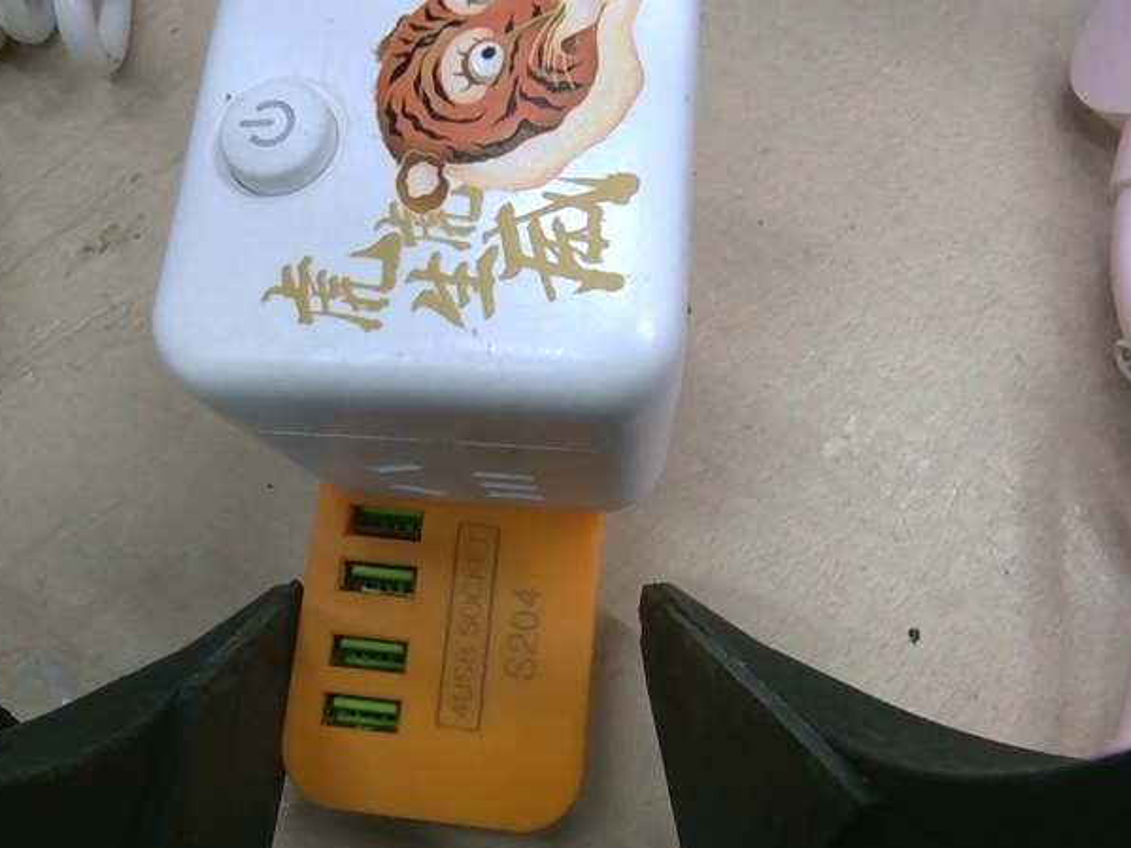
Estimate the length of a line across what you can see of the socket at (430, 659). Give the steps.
True size: about 4.7 cm
Edges: (296, 645), (591, 676)
Size in pixels = sqrt((591 - 296)^2 + (676 - 645)^2) = 297 px
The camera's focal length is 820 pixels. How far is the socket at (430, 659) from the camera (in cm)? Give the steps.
Distance from the camera = focal length * true size / size in pixels = 820 * 4.7 / 297 = 13.0 cm
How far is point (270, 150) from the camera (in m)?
0.08
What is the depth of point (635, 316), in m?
0.07
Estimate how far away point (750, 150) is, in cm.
18.5
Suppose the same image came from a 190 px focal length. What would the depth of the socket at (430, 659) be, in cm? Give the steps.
Distance from the camera = focal length * true size / size in pixels = 190 * 4.7 / 297 = 3.0 cm
